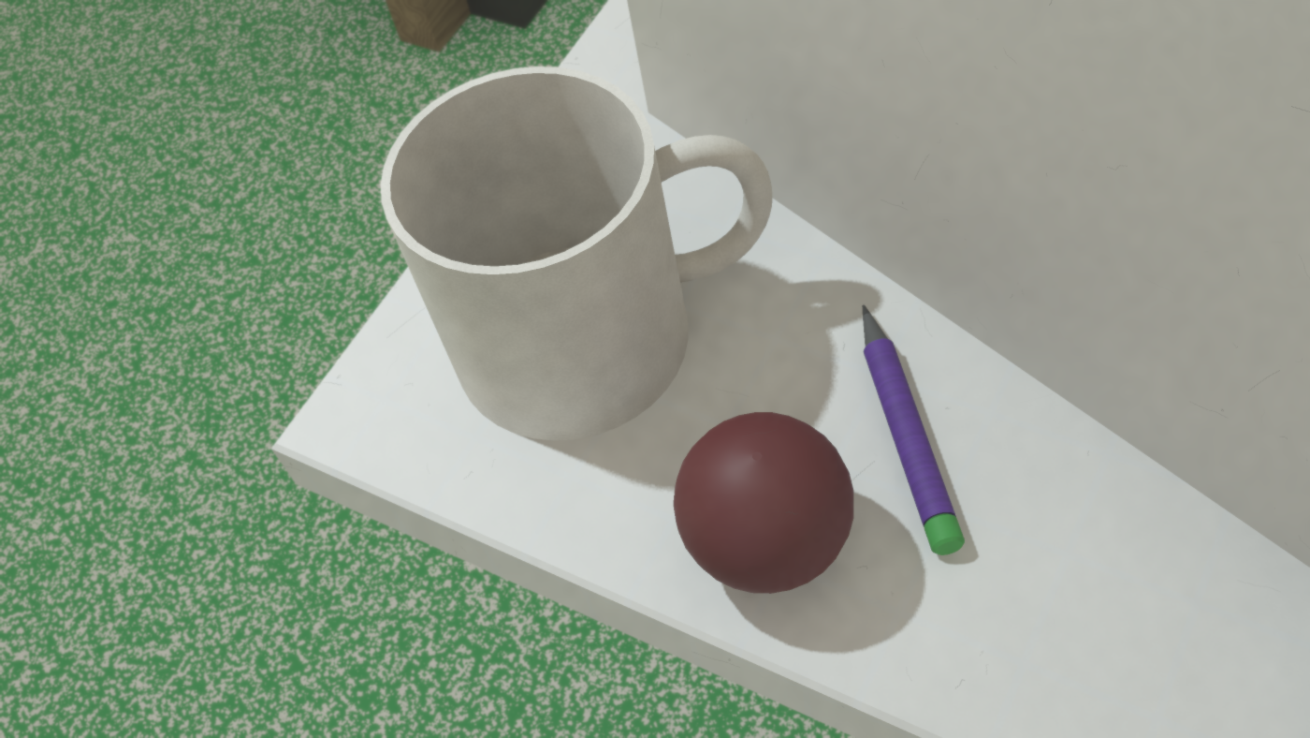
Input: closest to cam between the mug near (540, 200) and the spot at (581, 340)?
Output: the spot at (581, 340)
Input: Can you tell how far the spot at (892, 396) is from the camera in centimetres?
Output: 45.6 cm
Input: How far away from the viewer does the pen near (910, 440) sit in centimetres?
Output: 44.5 cm
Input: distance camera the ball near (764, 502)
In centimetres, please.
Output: 39.3 cm
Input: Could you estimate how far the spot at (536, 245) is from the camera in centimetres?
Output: 51.6 cm
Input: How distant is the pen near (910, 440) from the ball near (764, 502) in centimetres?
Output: 7.6 cm
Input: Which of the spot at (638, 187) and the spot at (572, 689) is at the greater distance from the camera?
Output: the spot at (572, 689)
